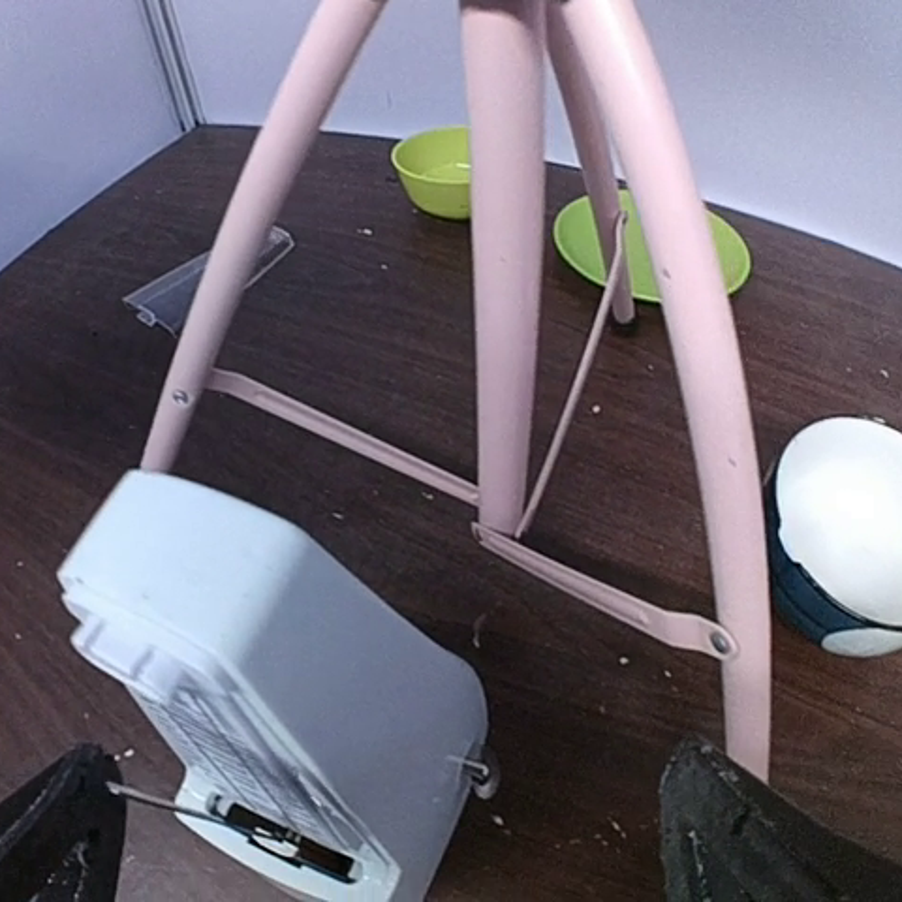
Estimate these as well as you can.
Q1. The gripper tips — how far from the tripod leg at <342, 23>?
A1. About 5.8in.

